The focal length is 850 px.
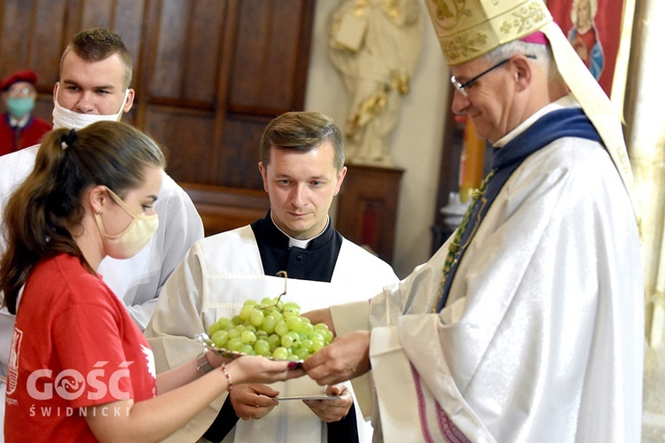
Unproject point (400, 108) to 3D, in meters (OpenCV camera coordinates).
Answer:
(0.65, -1.09, 8.23)

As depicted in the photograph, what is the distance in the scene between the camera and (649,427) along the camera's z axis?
478 centimetres

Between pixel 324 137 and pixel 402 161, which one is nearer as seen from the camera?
pixel 324 137

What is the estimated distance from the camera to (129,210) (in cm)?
198

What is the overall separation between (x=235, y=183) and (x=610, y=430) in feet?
21.2

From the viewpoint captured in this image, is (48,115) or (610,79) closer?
(610,79)

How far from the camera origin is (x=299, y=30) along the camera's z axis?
8.18m

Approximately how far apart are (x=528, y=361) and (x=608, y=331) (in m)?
0.21

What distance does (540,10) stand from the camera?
7.51 ft

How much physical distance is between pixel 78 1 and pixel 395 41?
9.75ft

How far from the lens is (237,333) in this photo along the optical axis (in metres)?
2.16

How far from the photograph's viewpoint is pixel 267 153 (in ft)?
9.42

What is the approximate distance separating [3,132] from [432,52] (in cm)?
398

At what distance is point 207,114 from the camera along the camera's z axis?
27.1ft

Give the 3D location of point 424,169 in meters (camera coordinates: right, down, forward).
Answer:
(0.89, -0.50, 8.28)

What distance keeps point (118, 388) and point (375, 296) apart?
103 centimetres

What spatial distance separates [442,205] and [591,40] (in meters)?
3.33

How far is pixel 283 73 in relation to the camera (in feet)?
27.0

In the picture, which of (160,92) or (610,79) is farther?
(160,92)

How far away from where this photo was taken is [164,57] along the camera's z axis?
26.7ft

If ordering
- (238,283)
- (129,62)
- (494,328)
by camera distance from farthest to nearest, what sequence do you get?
1. (129,62)
2. (238,283)
3. (494,328)

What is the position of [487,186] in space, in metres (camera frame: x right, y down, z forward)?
(0.43, -0.10, 2.38)

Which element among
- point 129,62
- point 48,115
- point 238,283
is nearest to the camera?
point 238,283
